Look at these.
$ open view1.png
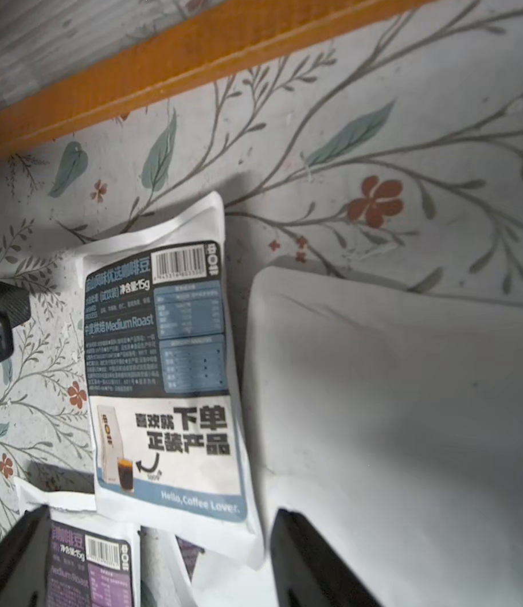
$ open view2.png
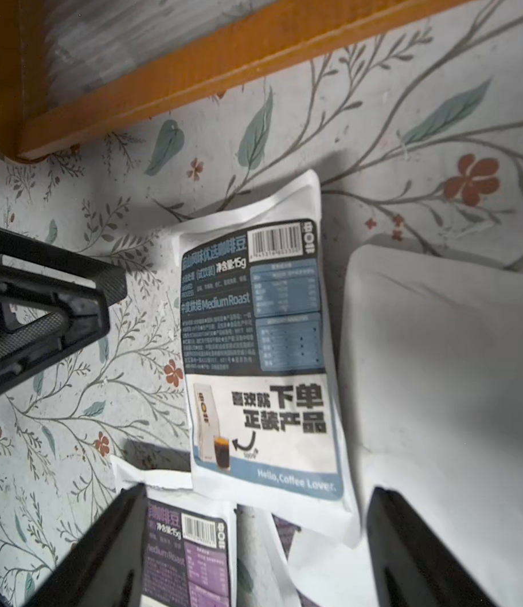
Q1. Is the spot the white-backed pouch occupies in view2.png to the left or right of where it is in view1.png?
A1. right

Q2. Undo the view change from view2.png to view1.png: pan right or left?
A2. left

